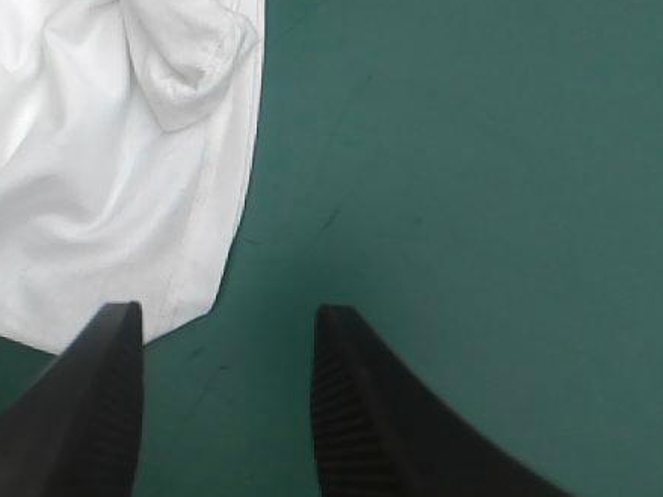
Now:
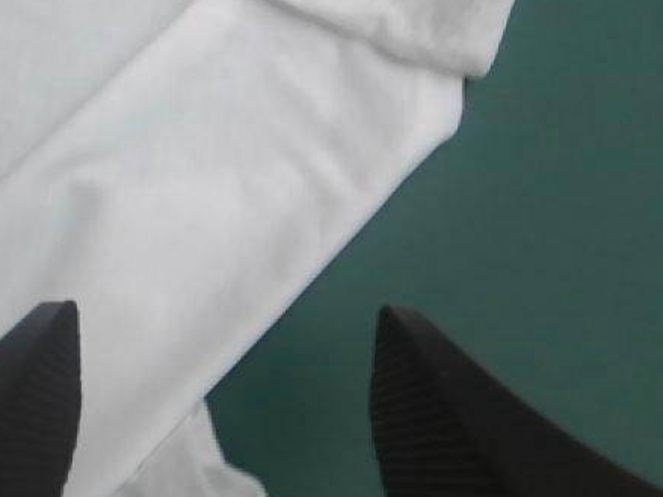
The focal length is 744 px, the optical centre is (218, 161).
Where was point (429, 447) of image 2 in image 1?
on the gripper
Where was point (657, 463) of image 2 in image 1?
out of view
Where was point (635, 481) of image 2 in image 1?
on the gripper
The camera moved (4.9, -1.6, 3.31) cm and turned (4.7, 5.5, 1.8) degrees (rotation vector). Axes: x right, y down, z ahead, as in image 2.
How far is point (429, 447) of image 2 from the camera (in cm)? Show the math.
Match in image 1: it moves with the camera, so can't triangulate
Depth ≈ 9.5 cm
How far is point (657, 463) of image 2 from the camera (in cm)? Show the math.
Match in image 1: out of view, so can't triangulate
Depth ≈ 27.6 cm
